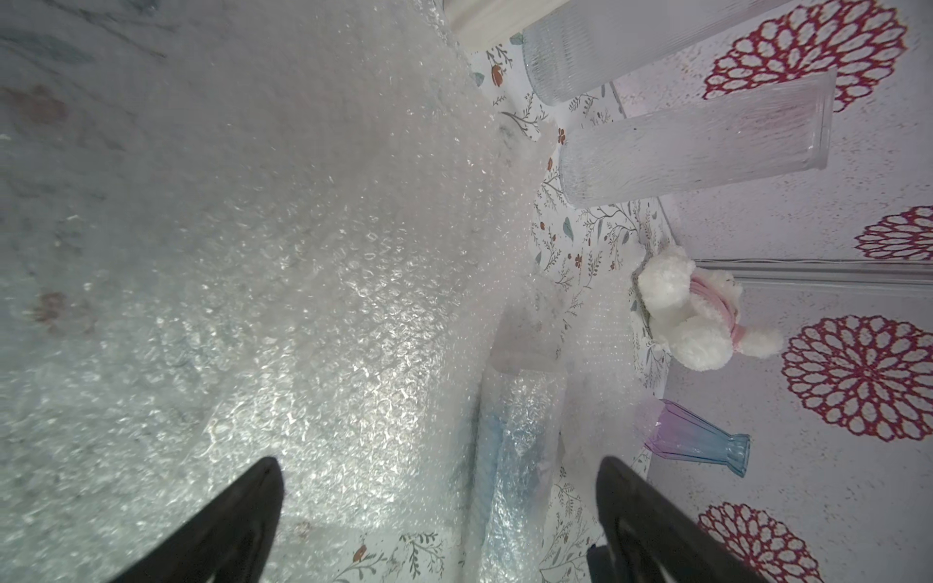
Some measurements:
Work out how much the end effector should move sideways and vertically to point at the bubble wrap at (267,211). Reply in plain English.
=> Needs 9.4 centimeters left and 4.4 centimeters up to point at the bubble wrap at (267,211).
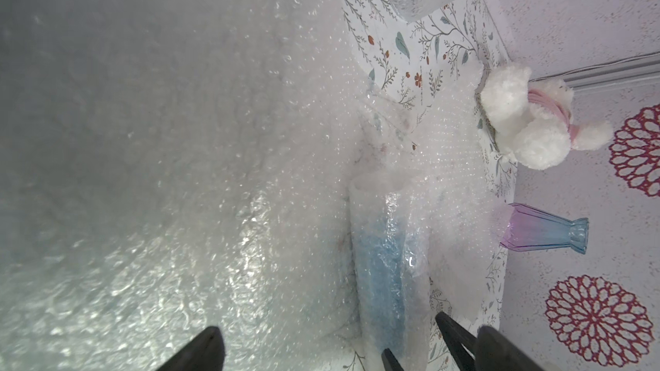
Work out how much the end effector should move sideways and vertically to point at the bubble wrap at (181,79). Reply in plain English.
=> Needs 9.8 centimeters left and 7.5 centimeters up to point at the bubble wrap at (181,79).
